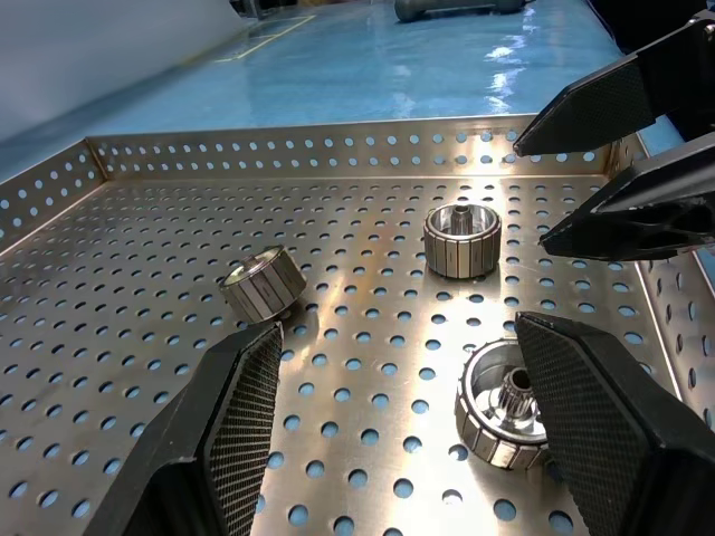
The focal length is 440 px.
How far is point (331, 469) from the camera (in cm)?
15.7
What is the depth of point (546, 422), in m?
0.09
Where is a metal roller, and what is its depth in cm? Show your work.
Location: (266, 281)
Edge pixels: (231, 305), (294, 263)
Apparent size = sqrt((294 - 231)^2 + (305 - 263)^2) = 76 px
True size ≈ 3.5 cm
Distance = focal length * true size / apparent size = 440 * 3.5 / 76 = 20.3 cm
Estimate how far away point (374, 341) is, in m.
0.20
